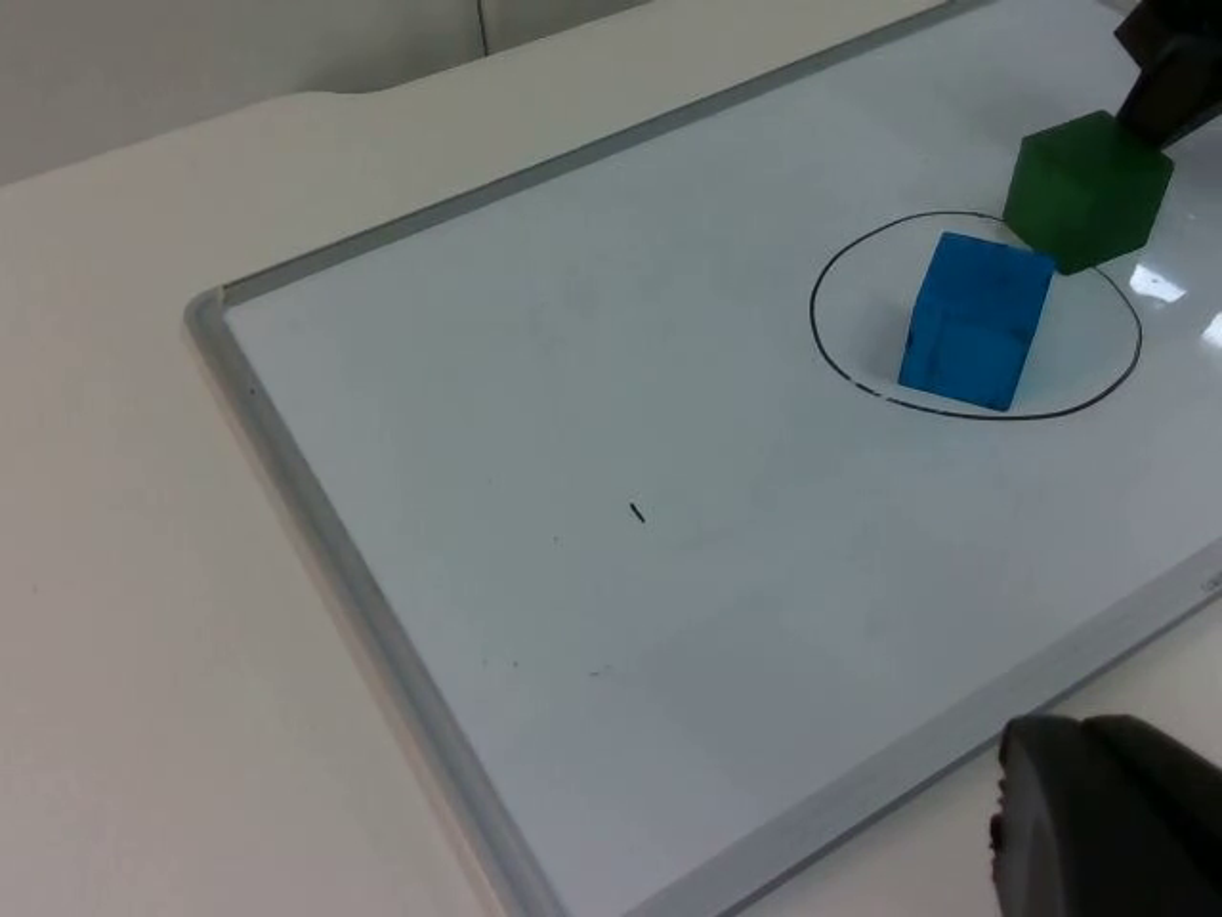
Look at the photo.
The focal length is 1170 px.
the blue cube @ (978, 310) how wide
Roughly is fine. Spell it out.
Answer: Five centimetres.
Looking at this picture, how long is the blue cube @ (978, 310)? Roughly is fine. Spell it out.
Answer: Seven centimetres.
